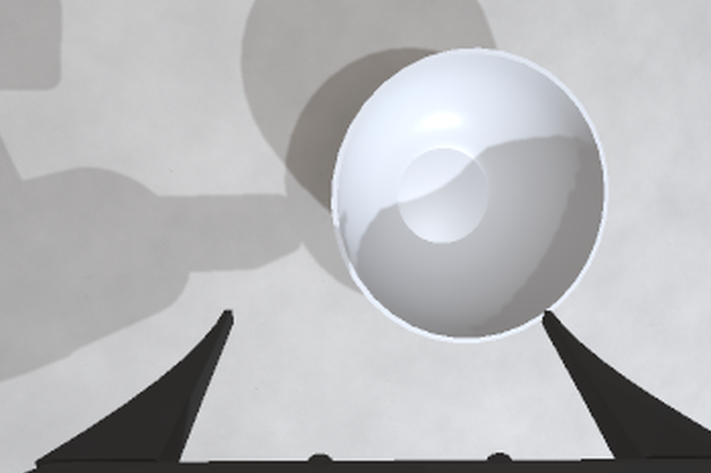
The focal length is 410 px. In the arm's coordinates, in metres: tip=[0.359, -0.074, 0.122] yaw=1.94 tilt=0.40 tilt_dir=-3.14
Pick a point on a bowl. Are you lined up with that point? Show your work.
Bowl: at (470, 195)
Where the gripper would land: (349, 257)
Offset right in the image ≈ 0.093 m
Offset up in the image ≈ 0.034 m
Image right, in the arm's axes = (cos(yaw), sin(yaw)) = (cos(1.94), sin(1.94)) = (-0.361, 0.933)
Image up, in the arm's axes = (-sin(yaw), cos(yaw)) = (-0.933, -0.361)
Move = offset right × image right + offset up × image up = 0.093 × (-0.361, 0.933) + 0.034 × (-0.933, -0.361) = (-0.065, 0.074) m
New position = tip + move = (0.359, -0.074) + (-0.065, 0.074) = (0.294, 0.000) m
Distance to move = √((-0.065)² + 0.074²) = 0.098 m
Lined up (within 0.02 m)? 0.098 ≥ 0.02, so no
